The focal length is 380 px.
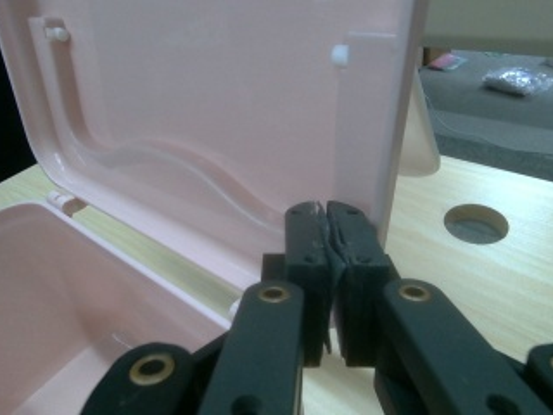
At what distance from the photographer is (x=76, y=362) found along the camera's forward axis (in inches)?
10.81

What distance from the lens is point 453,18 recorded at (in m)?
1.259

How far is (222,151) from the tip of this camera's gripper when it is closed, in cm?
8.2

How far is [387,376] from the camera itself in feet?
0.239

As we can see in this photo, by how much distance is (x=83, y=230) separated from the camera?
19.5cm

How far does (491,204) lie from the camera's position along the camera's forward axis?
32.2 cm

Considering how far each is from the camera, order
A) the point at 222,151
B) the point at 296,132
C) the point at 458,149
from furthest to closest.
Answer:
1. the point at 458,149
2. the point at 222,151
3. the point at 296,132

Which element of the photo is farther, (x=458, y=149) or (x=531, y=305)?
(x=458, y=149)

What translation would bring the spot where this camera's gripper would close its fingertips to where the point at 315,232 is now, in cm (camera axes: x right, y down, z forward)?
(-0.2, 0.0, -2.0)

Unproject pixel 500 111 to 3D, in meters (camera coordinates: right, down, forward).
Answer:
(0.933, -0.400, 1.532)

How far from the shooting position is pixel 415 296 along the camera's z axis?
0.230ft

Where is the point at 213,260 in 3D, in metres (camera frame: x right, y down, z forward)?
(-0.031, 0.026, 0.184)

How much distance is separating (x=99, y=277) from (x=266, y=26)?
17.7 cm

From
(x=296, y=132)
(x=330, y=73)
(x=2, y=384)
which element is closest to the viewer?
(x=330, y=73)

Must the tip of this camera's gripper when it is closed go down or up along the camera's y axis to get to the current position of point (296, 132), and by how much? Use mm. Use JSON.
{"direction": "up", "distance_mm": 35}

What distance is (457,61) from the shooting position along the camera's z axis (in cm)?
190.1

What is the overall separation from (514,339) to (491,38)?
1.316m

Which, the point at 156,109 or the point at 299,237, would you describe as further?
the point at 156,109

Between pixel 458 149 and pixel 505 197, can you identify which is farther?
pixel 458 149

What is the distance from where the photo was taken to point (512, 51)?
1214 mm

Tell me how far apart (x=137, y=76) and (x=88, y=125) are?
0.187 ft

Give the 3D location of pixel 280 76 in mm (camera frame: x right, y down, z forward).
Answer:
(2, -47, 135)

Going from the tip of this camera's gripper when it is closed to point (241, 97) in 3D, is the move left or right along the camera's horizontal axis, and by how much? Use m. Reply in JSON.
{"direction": "left", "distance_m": 0.027}

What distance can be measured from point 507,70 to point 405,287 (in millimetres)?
2058

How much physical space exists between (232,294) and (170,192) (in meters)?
0.126

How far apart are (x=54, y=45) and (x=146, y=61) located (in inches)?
2.45

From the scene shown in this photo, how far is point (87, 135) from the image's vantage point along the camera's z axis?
0.228m
